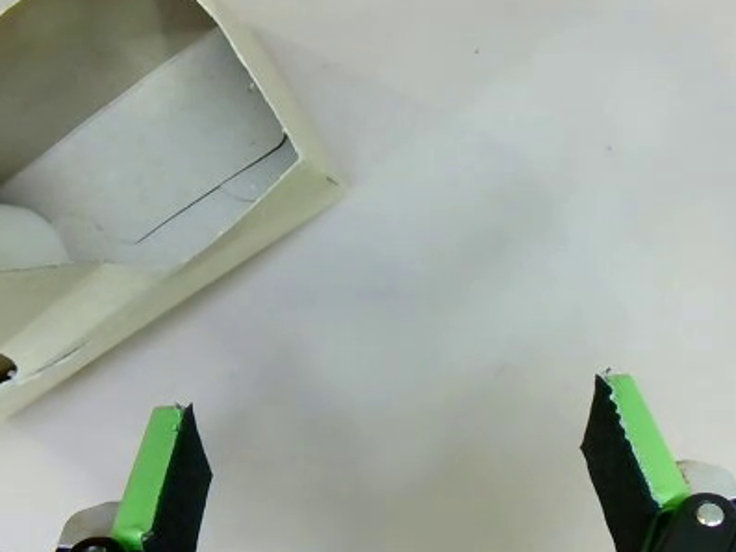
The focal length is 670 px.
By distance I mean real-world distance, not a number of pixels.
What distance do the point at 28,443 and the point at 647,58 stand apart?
299mm

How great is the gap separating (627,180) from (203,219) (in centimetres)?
16.0

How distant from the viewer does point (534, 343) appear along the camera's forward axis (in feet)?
0.775

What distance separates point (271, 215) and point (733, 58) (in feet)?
0.607

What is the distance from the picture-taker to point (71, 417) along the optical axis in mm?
259

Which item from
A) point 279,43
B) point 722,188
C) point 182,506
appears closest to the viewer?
point 182,506

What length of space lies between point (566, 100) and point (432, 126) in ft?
0.166

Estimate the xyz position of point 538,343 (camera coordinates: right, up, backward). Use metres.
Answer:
(0.061, -0.025, -0.236)

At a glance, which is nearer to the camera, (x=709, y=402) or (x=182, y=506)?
(x=182, y=506)

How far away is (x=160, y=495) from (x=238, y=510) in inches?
6.14

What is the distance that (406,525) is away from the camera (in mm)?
242

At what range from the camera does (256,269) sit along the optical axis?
0.818ft

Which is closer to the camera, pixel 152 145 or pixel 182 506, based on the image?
pixel 182 506

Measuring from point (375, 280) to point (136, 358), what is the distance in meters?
0.100

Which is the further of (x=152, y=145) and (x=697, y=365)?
(x=152, y=145)

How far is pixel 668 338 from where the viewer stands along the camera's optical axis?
230 millimetres

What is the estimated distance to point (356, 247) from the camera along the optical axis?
24.4 centimetres

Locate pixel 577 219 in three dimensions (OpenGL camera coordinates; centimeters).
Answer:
(7.6, 2.0, -23.4)

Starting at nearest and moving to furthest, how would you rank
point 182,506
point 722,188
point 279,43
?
point 182,506 < point 722,188 < point 279,43

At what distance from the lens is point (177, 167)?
0.829ft

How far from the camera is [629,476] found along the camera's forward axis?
108 millimetres

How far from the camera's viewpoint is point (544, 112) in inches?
9.27

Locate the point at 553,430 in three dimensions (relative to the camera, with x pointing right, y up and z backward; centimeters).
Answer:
(6.7, -5.7, -23.5)
